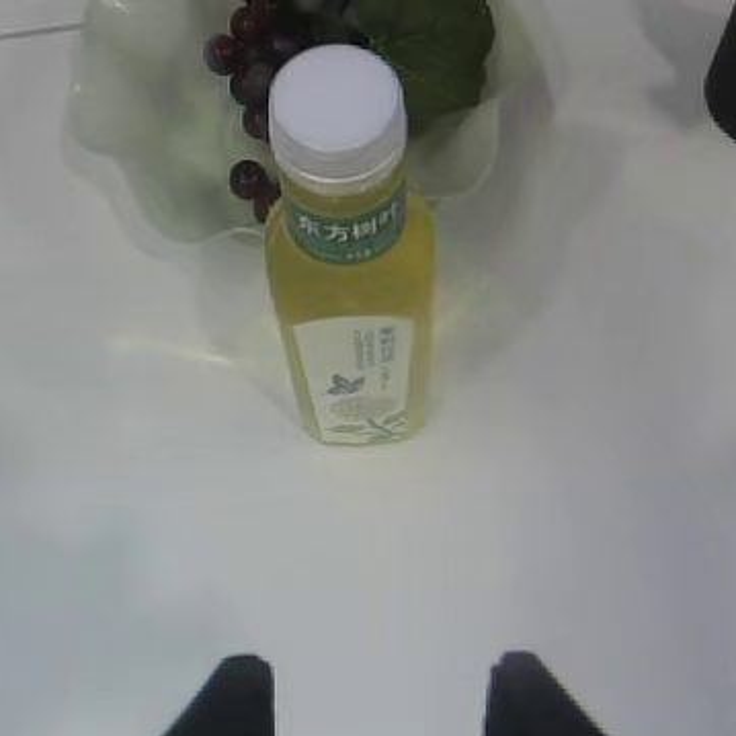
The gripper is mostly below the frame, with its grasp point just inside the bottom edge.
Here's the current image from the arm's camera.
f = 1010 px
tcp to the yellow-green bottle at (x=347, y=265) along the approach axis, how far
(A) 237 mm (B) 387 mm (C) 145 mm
(A) 237 mm
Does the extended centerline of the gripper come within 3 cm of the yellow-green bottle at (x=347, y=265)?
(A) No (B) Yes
(B) Yes
